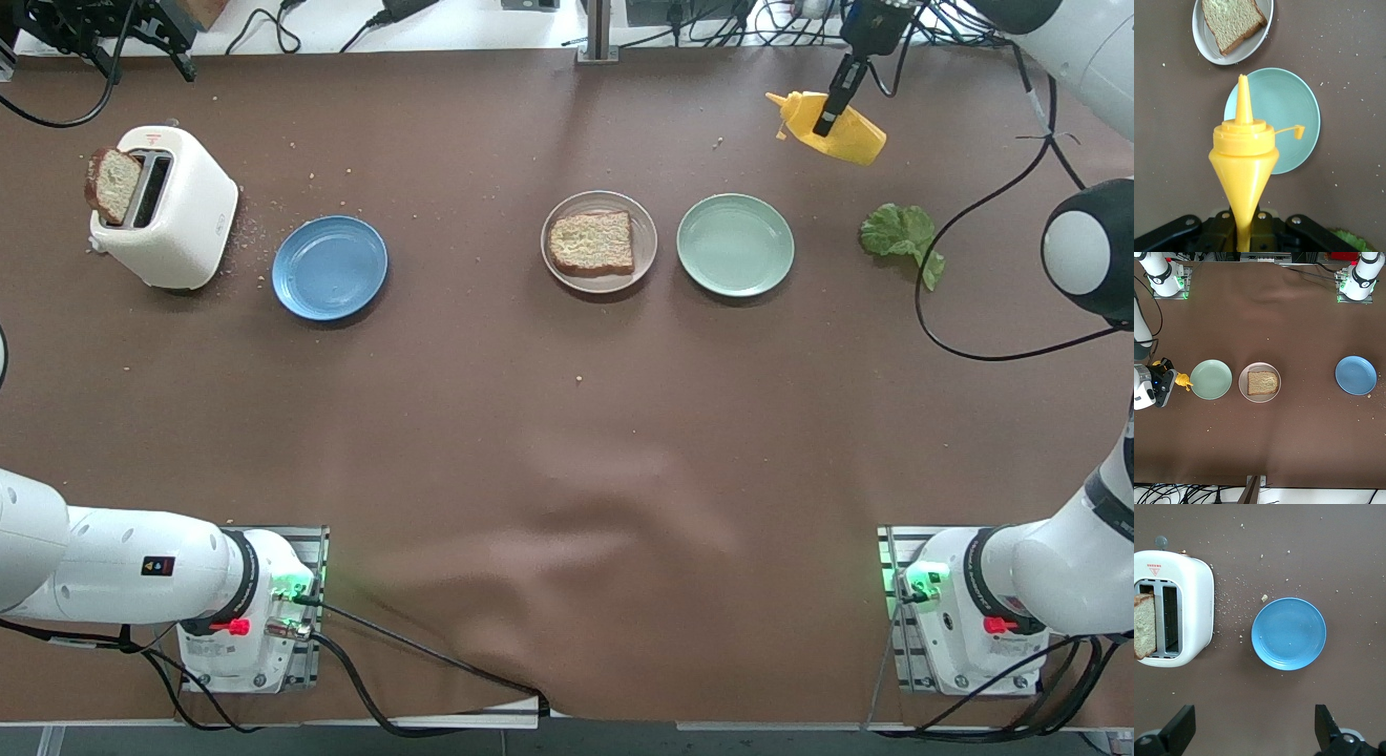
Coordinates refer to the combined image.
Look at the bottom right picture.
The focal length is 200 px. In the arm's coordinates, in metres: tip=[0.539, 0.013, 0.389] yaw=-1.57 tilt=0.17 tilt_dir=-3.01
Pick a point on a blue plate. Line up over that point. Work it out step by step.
Blue plate: at (1289, 634)
Where the gripper would land: (1261, 619)
Error right in the picture ≈ 0.076 m
Error up in the picture ≈ -0.045 m
Picture right, in the arm's axes = (cos(yaw), sin(yaw)) = (cos(-1.57), sin(-1.57)) = (0.001, -1.000)
Picture up, in the arm's axes = (-sin(yaw), cos(yaw)) = (1.000, 0.001)
Move = error right * picture right + error up * picture up = 0.076 * (0.001, -1.000) + (-0.045) * (1.000, 0.001) = (-0.045, -0.076) m
Target = tip + move = (0.539, 0.013) + (-0.045, -0.076) = (0.494, -0.063) m
Distance to move = sqrt((-0.045)^2 + (-0.076)^2) = 0.088 m
Lined up before the move (within 0.02 m)? 0.088 >= 0.02, so no
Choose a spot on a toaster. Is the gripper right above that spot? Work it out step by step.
Toaster: at (1192, 604)
Where the gripper would land: (1261, 619)
Error right in the picture ≈ -0.124 m
Error up in the picture ≈ 0.059 m
Picture right, in the arm's axes = (cos(yaw), sin(yaw)) = (cos(-1.57), sin(-1.57)) = (0.001, -1.000)
Picture up, in the arm's axes = (-sin(yaw), cos(yaw)) = (1.000, 0.001)
Move = error right * picture right + error up * picture up = -0.124 * (0.001, -1.000) + 0.059 * (1.000, 0.001) = (0.059, 0.124) m
Target = tip + move = (0.539, 0.013) + (0.059, 0.124) = (0.598, 0.137) m
Distance to move = sqrt(0.059^2 + 0.124^2) = 0.137 m
Lined up (within 0.02 m)? 0.137 >= 0.02, so no
